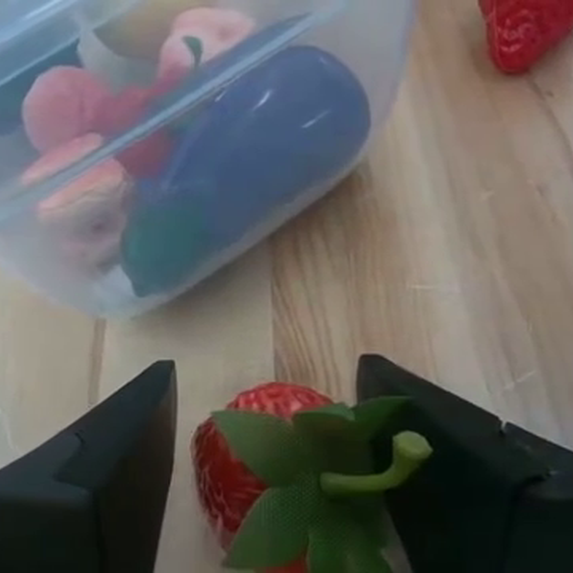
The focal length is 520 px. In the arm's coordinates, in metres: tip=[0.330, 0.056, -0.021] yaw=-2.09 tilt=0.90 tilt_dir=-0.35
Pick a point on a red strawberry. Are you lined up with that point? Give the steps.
Red strawberry: at (276, 468)
Spot straight below the gripper: (273, 386)
Offset right in the image ~ 0.003 m
Offset up in the image ~ -0.023 m
Image right, in the arm's axes = (cos(yaw), sin(yaw)) = (cos(-2.09), sin(-2.09)) = (-0.496, -0.868)
Image up, in the arm's axes = (-sin(yaw), cos(yaw)) = (0.868, -0.496)
Move = offset right * image right + offset up * image up = 0.003 * (-0.496, -0.868) + (-0.023) * (0.868, -0.496) = (-0.021, 0.009) m
Goal = tip + move = (0.330, 0.056) + (-0.021, 0.009) = (0.309, 0.065) m
Distance to move = sqrt((-0.021)**2 + 0.009**2) = 0.023 m
Lined up (within 0.02 m)? 0.023 >= 0.02, so no
